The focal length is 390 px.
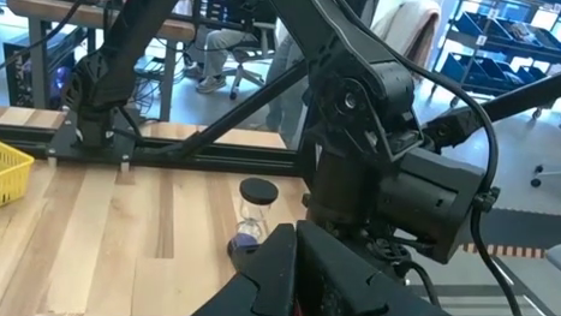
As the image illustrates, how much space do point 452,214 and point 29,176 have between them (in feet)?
1.81

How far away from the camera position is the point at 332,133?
1.043 ft

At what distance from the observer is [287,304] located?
6.2cm

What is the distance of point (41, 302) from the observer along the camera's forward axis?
368 millimetres

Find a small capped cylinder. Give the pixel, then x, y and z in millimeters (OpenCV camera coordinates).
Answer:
(257,204), at (-28, 57, 467)

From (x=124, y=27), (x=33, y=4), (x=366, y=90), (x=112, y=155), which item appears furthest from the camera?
(x=33, y=4)

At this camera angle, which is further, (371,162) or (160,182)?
(160,182)

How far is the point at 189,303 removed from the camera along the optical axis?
0.41 meters

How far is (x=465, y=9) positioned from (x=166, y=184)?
13.431 feet

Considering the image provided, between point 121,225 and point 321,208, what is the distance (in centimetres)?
29.0

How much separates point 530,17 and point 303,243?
4766mm

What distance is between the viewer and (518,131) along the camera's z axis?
167.97 inches

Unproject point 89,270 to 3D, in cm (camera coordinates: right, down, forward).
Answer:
(-21.2, 12.6, 41.7)

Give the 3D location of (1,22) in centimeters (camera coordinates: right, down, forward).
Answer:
(-306.6, -149.4, 413.8)

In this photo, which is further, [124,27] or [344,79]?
[124,27]

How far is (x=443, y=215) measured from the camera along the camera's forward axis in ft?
0.94

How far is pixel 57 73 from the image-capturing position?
2.02m

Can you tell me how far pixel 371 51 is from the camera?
319 millimetres
